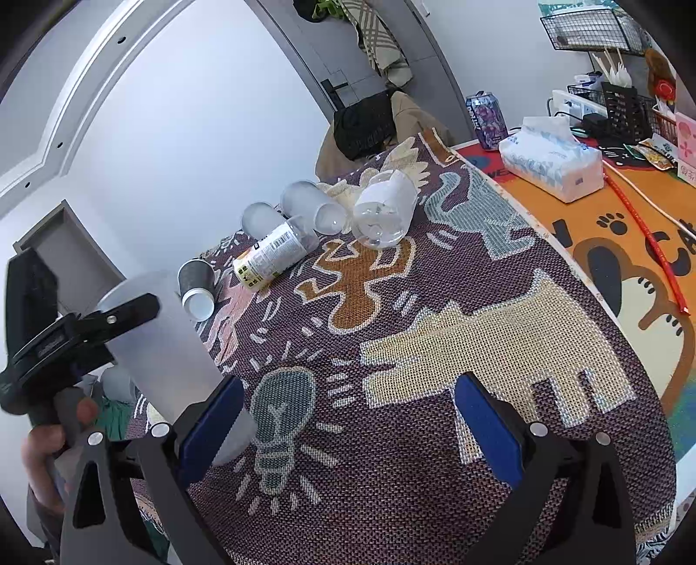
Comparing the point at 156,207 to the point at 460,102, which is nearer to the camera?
the point at 460,102

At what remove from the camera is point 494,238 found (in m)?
0.242

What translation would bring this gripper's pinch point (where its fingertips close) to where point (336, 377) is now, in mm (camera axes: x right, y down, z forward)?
(-11, 32, 94)

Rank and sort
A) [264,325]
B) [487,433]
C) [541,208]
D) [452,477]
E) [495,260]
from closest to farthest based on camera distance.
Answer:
1. [487,433]
2. [452,477]
3. [495,260]
4. [541,208]
5. [264,325]

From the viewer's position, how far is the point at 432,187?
38.3 centimetres

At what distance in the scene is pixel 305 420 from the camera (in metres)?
0.205

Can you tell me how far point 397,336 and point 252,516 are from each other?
20.2 centimetres

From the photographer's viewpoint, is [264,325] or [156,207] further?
[156,207]

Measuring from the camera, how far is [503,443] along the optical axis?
2.62 inches

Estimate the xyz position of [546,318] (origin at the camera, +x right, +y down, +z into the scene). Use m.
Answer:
(0.146, 0.015, 0.156)

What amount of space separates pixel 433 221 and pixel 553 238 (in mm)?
154

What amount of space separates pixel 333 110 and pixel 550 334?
1.772m

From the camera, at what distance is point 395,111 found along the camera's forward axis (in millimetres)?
752

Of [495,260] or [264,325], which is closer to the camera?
[495,260]

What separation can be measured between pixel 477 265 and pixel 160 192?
2365 millimetres

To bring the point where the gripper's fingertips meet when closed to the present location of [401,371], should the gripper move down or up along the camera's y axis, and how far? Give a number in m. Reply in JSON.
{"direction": "down", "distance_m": 0.020}

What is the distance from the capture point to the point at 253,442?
0.212 metres

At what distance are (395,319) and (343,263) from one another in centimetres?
13.1

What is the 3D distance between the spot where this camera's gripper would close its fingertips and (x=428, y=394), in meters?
0.076

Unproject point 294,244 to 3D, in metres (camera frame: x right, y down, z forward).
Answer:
(-0.078, -0.078, 0.379)

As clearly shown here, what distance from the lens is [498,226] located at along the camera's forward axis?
249mm

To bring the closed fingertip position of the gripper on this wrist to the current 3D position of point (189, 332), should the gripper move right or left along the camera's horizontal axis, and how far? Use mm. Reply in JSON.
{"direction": "left", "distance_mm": 115}

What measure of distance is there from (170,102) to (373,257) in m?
2.099

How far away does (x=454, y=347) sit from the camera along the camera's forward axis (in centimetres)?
18.6

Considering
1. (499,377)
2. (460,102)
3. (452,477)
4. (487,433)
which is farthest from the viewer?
(460,102)

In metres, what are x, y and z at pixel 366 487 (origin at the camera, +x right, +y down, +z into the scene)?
(0.013, 0.125, 0.144)

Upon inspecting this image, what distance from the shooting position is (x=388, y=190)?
0.295 m
